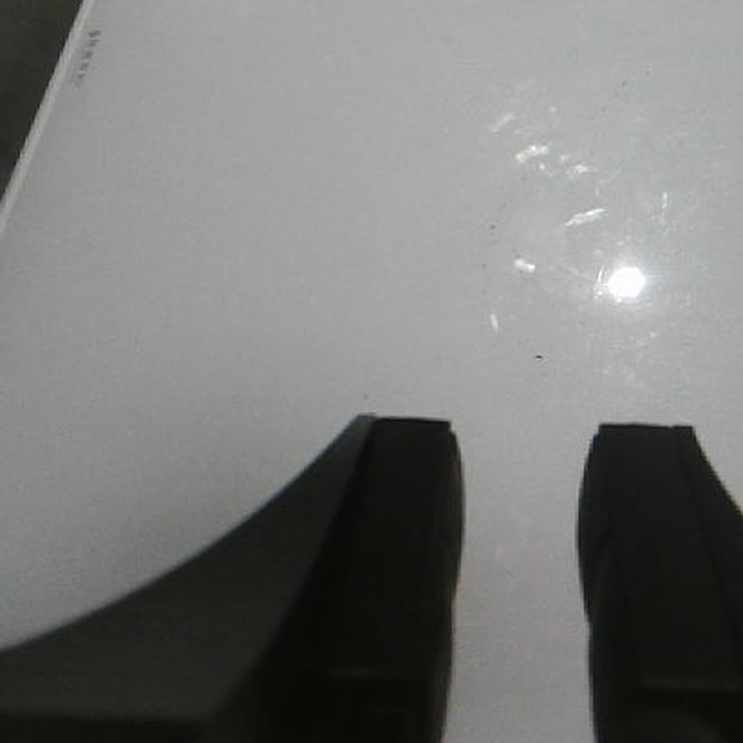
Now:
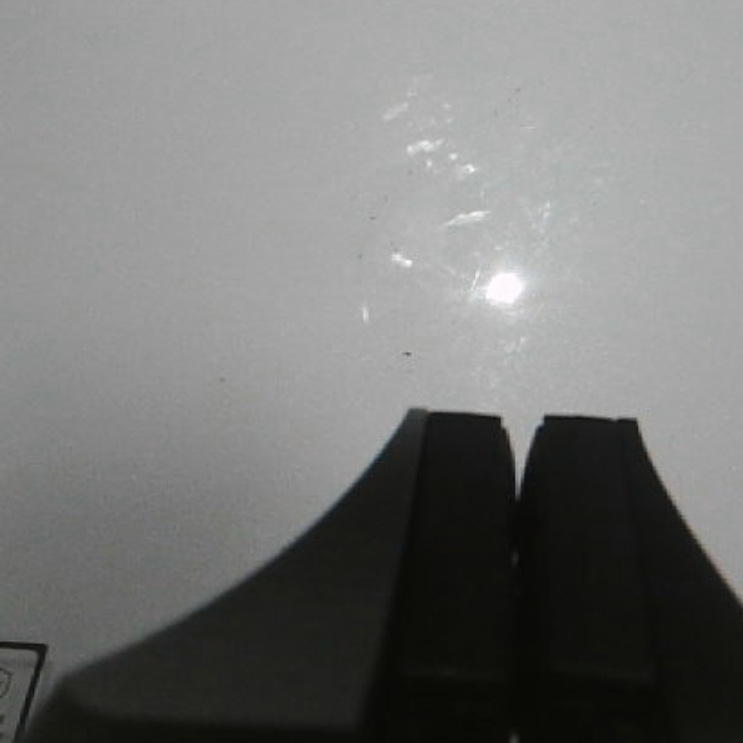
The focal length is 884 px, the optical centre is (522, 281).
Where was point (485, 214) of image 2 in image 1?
[603, 211]
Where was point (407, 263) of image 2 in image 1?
[530, 267]
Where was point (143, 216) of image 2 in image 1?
[278, 246]
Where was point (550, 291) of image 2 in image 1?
[676, 283]
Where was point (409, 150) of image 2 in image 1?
[521, 157]
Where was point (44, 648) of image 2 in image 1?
hidden
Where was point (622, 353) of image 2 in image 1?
out of view
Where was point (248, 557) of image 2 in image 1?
hidden
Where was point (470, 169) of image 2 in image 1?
[584, 168]
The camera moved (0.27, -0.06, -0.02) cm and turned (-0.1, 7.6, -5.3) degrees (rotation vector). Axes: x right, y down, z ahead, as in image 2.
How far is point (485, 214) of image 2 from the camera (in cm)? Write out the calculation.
Same point in image 1: (603, 211)
Lens distortion: small
With the camera's turn undone = (603, 211) rotated by (0.1, -7.6, 5.3) degrees = (492, 212)
Shift in x = 492 - 485 = 7 px, too small to triangulate
Depth by eye ≈ 39.4 cm
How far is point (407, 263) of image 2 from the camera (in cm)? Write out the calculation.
Same point in image 1: (530, 267)
Lens distortion: small
With the camera's turn undone = (530, 267) rotated by (0.1, -7.6, 5.3) degrees = (414, 261)
Shift in x = 414 - 407 = 7 px, too small to triangulate
Depth by eye ≈ 38.2 cm
